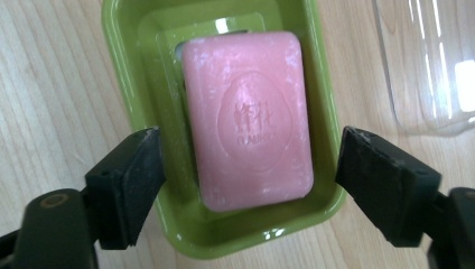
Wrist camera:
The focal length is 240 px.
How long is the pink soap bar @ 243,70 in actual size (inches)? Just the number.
2.9
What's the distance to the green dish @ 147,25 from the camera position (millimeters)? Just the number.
110
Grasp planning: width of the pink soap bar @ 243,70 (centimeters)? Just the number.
5.1
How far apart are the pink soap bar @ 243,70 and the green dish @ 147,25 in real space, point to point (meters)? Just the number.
0.050
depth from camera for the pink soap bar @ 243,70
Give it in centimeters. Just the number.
10.2
